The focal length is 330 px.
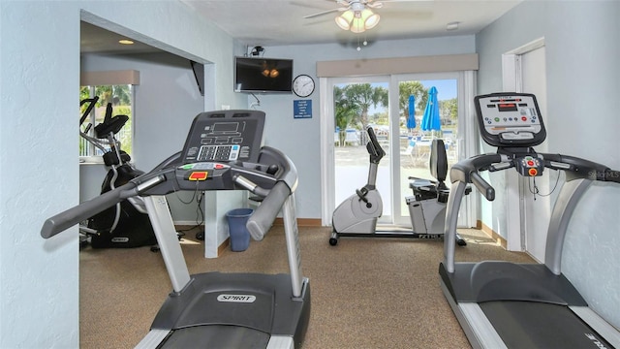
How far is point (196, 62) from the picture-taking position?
3520mm

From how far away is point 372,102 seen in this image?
4.34 metres

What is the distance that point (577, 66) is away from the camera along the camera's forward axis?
2158 mm

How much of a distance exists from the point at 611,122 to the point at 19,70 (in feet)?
9.82

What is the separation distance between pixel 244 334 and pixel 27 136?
52.4 inches

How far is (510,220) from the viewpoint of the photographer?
3299 mm

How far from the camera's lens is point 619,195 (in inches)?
73.7

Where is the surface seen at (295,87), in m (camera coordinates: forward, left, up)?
(4.36, 0.18, 1.14)

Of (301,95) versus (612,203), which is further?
(301,95)

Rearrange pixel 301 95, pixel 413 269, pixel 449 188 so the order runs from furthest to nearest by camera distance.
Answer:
pixel 301 95
pixel 449 188
pixel 413 269

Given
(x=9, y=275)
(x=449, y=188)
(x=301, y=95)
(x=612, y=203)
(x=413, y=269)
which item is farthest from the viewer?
(x=301, y=95)

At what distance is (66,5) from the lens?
1606 mm

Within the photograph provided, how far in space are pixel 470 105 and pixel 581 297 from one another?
2.62 m

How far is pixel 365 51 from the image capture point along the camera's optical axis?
423 centimetres

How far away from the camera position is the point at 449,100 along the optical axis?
13.7 ft

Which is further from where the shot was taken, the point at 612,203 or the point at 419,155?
the point at 419,155

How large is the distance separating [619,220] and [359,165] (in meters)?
2.78

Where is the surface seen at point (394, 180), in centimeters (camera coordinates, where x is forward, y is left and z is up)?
(428, -110, -8)

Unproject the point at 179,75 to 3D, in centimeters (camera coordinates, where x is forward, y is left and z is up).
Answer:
(442, 174, 132)

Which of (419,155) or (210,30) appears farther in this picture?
(419,155)

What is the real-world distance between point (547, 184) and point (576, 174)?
86cm

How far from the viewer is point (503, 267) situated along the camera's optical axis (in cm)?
230

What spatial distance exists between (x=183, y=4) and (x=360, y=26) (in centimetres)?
149
